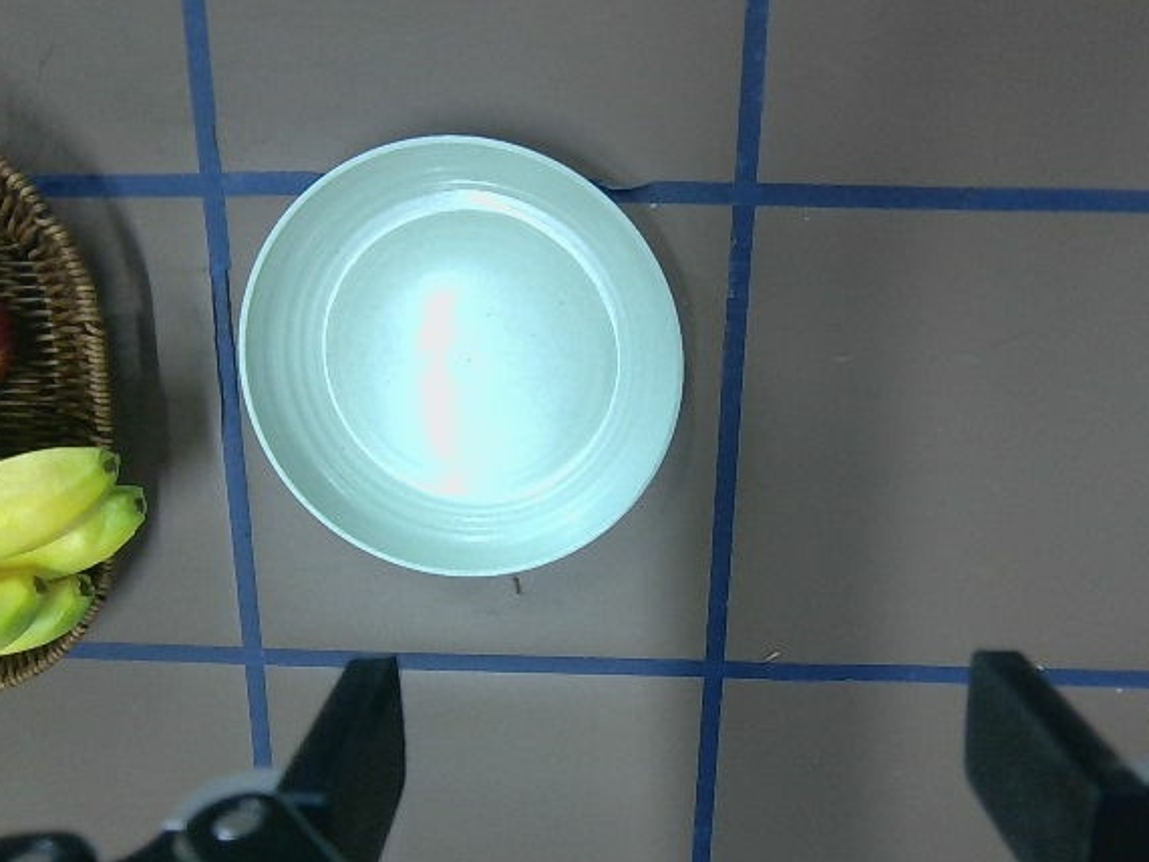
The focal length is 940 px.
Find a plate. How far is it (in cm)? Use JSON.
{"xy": [459, 347], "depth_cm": 43.2}
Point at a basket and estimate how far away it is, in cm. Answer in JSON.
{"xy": [51, 401], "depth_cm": 43.8}
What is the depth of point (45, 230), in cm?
39.2
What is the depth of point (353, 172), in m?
0.395
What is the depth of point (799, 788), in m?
0.503
